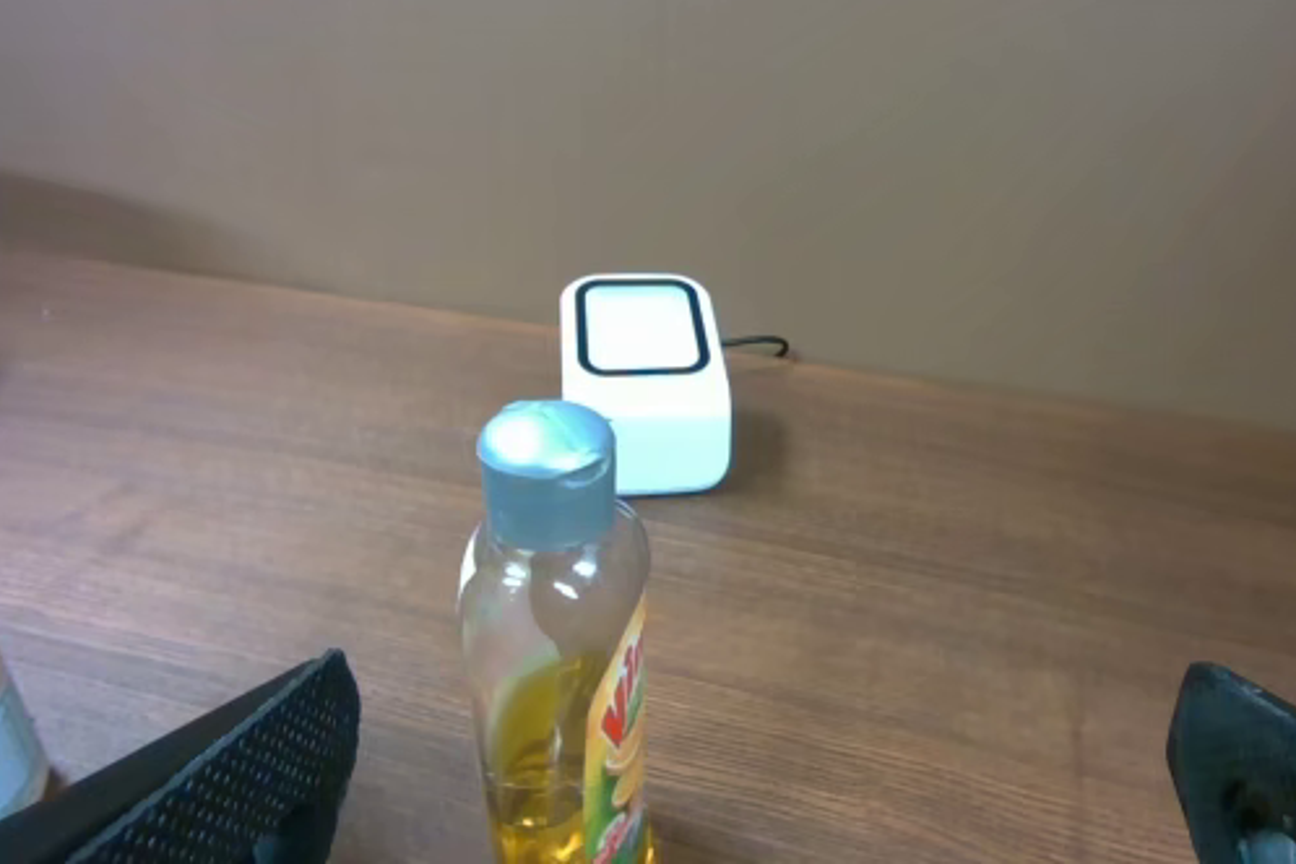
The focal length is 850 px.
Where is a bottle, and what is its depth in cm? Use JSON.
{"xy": [555, 589], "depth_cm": 19.4}
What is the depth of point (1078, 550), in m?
0.442
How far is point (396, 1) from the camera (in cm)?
59.9
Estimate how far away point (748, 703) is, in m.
0.334
